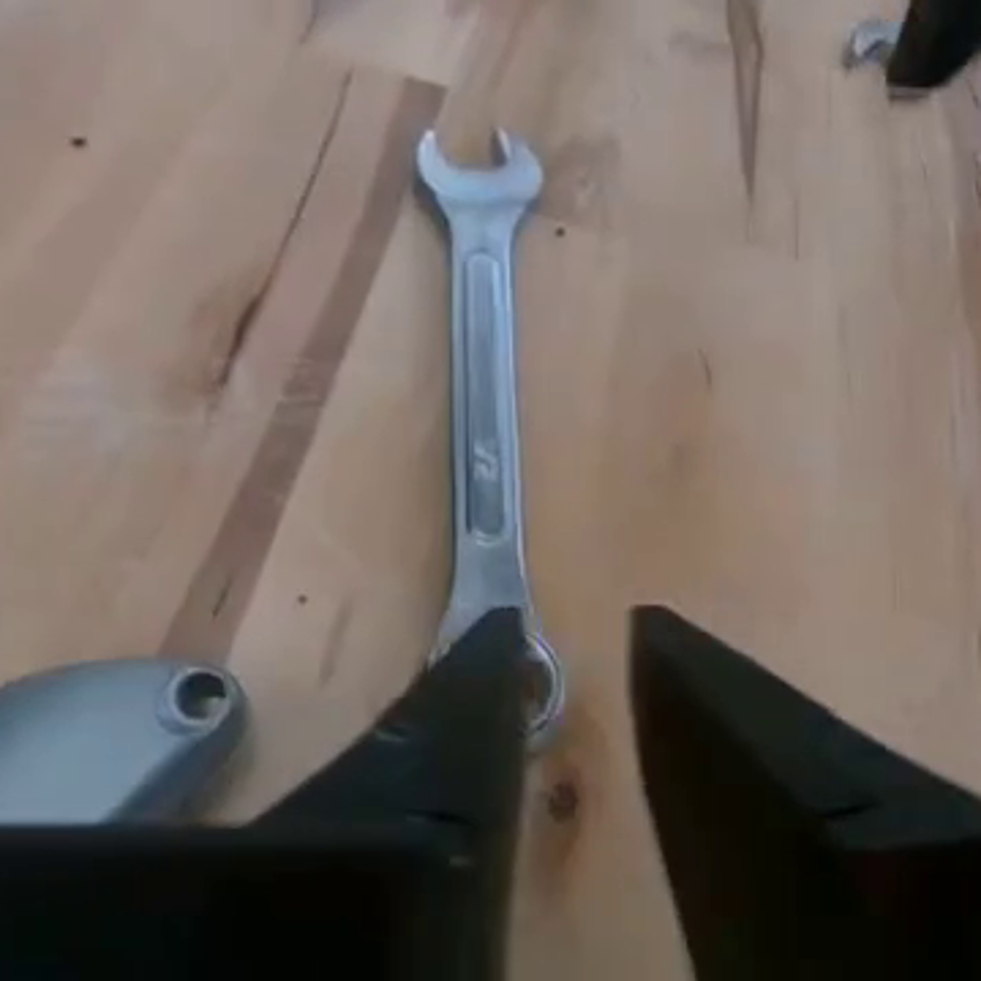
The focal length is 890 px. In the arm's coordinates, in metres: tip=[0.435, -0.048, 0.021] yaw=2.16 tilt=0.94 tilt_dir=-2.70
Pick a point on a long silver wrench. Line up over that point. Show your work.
Long silver wrench: at (483, 200)
Spot straight below the gripper: (544, 708)
Error right in the image ~ -0.011 m
Error up in the image ~ 0.099 m
Image right, in the arm's axes = (cos(yaw), sin(yaw)) = (cos(2.16), sin(2.16)) = (-0.556, 0.831)
Image up, in the arm's axes = (-sin(yaw), cos(yaw)) = (-0.831, -0.556)
Move = error right * image right + error up * image up = -0.011 * (-0.556, 0.831) + 0.099 * (-0.831, -0.556) = (-0.076, -0.064) m
Goal = tip + move = (0.435, -0.048) + (-0.076, -0.064) = (0.359, -0.112) m
Distance to move = sqrt((-0.076)**2 + (-0.064)**2) = 0.099 m
Lined up before moving (within 0.02 m)? 0.099 >= 0.02, so no
